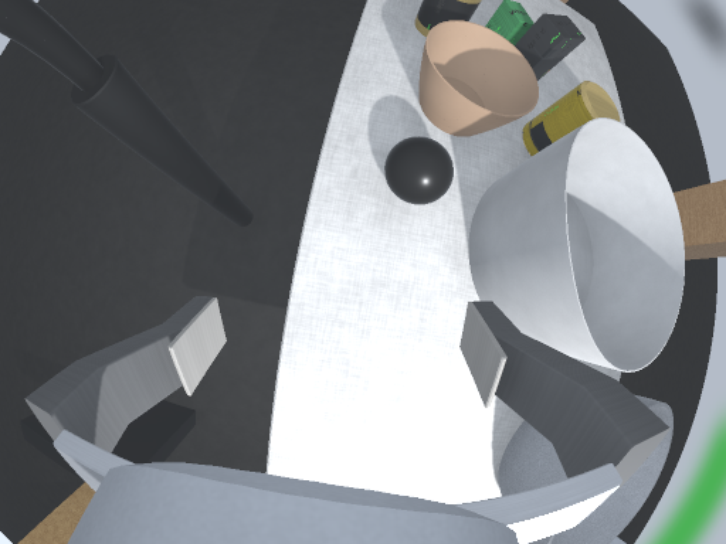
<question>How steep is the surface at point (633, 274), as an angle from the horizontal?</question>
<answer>About 88 deg</answer>
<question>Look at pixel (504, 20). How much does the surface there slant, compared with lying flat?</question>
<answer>About 90 deg</answer>
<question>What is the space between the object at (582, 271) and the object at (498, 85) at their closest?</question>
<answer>About 3.7 centimetres</answer>
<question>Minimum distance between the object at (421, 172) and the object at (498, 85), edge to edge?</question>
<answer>About 3.6 centimetres</answer>
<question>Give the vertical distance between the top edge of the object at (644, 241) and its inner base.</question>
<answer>About 14.6 centimetres</answer>
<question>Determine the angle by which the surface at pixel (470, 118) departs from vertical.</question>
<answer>About 11 deg</answer>
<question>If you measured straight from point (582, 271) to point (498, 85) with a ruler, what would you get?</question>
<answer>About 26.1 centimetres</answer>
